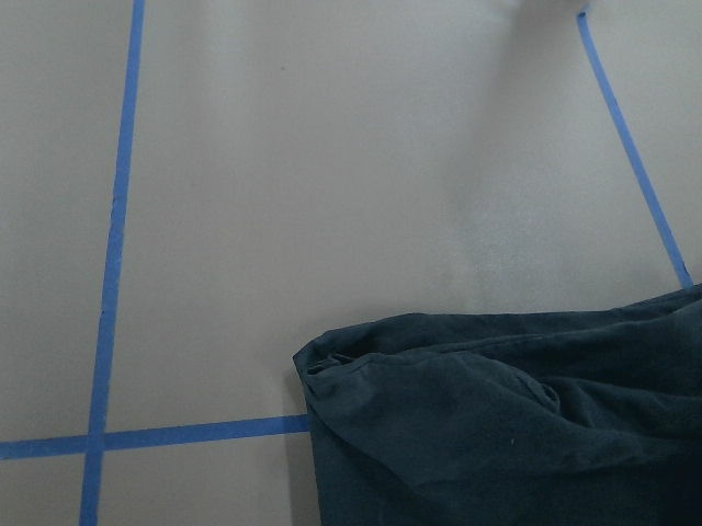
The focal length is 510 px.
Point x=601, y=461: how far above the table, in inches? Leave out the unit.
0.7
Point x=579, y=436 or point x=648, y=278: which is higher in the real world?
point x=579, y=436
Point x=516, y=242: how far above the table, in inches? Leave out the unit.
0.0
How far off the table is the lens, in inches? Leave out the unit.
12.7
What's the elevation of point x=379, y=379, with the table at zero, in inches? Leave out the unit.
1.5
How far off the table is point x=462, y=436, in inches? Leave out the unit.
1.3
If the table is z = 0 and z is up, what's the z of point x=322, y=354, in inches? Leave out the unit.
0.6
